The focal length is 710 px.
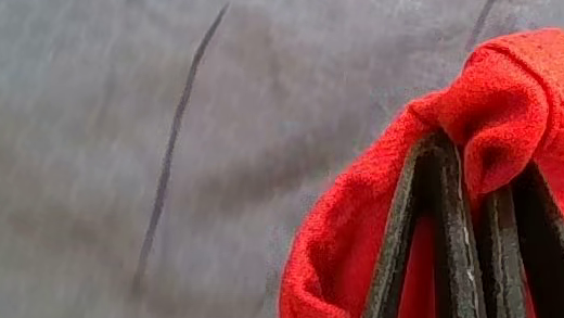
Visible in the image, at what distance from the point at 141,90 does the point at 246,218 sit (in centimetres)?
4.2

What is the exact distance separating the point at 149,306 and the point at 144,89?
53 mm

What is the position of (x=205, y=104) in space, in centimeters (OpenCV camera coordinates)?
(-1.8, -1.3, 17.9)

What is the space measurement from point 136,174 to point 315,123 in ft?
0.144

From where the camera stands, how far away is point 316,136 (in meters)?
0.176

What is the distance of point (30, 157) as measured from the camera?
177mm

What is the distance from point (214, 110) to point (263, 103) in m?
0.012

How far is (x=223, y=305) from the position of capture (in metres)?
0.161

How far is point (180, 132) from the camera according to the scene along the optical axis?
17.6 centimetres

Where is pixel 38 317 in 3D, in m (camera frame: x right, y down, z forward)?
(-0.052, 0.034, 0.163)

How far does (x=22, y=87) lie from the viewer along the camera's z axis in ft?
0.603

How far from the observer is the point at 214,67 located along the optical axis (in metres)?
0.182

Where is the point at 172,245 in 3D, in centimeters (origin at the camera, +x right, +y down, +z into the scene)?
(-2.4, 2.0, 16.6)

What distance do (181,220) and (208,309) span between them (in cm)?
2.1

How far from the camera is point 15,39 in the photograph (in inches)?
7.44

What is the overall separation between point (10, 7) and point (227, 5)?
2.12 inches

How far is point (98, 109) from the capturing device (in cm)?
18.0

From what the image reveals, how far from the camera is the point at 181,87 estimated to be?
18.0cm
